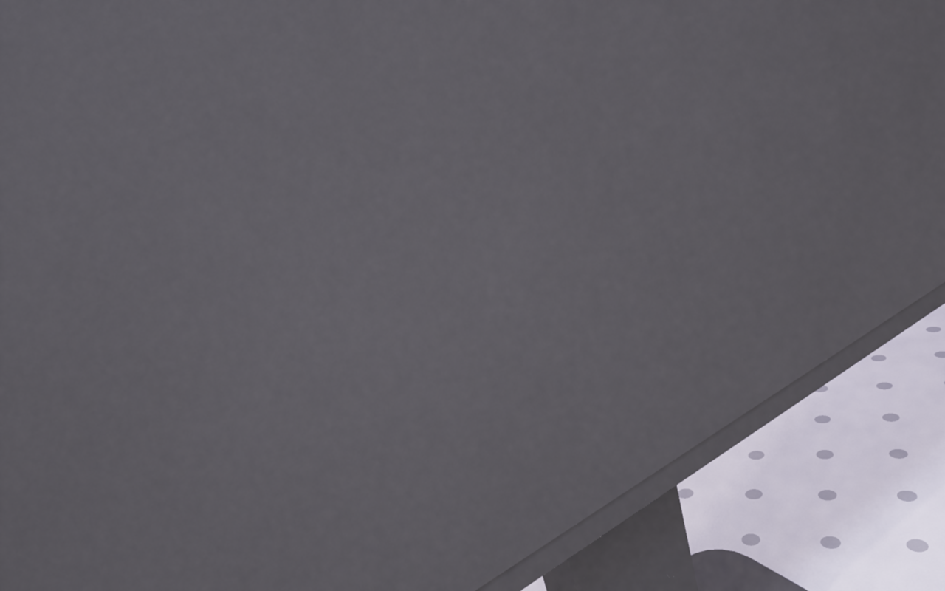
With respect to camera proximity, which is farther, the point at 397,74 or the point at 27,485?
the point at 397,74

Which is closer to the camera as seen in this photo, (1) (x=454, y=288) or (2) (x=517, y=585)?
(1) (x=454, y=288)

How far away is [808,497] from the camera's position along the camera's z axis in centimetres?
46.1

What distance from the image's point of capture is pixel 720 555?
422 millimetres

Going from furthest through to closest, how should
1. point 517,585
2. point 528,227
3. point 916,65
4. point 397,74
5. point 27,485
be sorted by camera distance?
point 916,65 → point 517,585 → point 528,227 → point 397,74 → point 27,485

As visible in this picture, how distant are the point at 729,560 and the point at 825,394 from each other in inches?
7.70

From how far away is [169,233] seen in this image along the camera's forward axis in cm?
17.9

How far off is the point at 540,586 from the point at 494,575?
222mm

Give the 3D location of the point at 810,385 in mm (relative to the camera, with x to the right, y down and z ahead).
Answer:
(140, 37, 314)

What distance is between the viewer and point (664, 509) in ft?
0.972

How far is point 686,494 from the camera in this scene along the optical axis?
0.493 metres

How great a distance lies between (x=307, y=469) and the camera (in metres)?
0.207

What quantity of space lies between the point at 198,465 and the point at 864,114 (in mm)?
275

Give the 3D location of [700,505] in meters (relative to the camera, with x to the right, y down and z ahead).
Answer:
(0.144, 0.132, 0.479)

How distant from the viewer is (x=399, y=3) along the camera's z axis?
0.649 ft

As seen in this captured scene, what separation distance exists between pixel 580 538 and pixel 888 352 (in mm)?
432

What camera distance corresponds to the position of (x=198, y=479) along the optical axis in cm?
19.2

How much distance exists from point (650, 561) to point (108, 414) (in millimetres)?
209

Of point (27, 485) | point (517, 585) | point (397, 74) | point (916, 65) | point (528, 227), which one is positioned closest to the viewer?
point (27, 485)

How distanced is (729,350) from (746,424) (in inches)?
1.35

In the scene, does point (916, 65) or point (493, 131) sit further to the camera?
point (916, 65)

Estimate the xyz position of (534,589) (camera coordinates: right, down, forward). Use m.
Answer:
(0.036, 0.173, 0.449)

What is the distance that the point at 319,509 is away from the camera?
0.691ft
